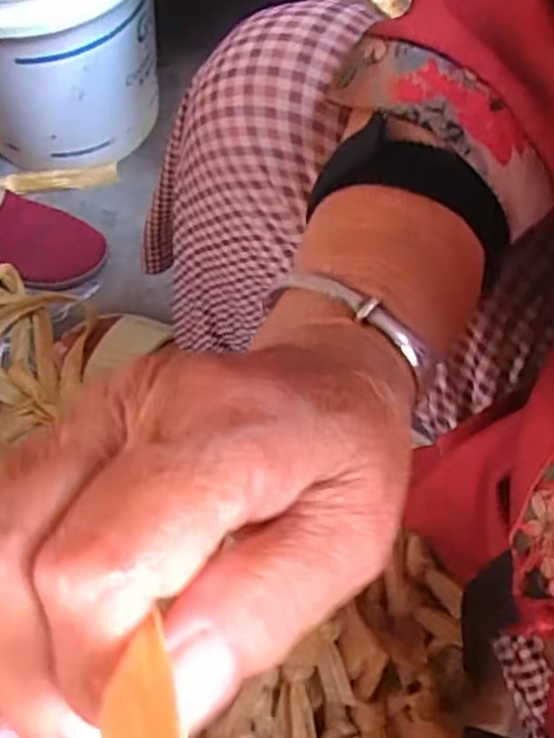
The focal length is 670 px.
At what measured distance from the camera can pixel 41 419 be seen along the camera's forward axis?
0.64m

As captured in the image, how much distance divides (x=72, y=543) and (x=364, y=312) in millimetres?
112

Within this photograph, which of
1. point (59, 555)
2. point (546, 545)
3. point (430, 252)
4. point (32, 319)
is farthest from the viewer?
point (32, 319)

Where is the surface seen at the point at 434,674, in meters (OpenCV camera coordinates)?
(0.091, 0.178, 0.403)

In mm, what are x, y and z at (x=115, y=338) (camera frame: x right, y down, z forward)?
(-162, -30, 661)

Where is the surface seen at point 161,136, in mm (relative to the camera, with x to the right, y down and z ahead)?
(-144, -287, 825)

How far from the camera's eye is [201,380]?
12.8cm

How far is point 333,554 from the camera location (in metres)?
0.13

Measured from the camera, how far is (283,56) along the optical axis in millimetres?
289

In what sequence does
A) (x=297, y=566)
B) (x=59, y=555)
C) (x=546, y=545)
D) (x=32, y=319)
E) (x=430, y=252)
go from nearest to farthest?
(x=59, y=555), (x=297, y=566), (x=430, y=252), (x=546, y=545), (x=32, y=319)

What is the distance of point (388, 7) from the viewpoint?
1.436 feet

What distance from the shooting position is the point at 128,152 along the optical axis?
79.7cm

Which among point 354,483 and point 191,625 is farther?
point 354,483

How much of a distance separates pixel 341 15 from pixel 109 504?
262 millimetres

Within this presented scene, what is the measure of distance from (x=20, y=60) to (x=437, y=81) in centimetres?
53.3

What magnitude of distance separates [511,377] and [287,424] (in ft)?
0.80

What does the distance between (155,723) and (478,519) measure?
0.909 feet

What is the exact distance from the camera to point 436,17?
0.794ft

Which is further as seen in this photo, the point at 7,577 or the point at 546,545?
the point at 546,545

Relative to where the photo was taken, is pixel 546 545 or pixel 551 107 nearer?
pixel 551 107

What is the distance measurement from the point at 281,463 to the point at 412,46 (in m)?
0.18

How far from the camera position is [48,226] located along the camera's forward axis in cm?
71.8

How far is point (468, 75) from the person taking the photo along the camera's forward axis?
0.23 metres
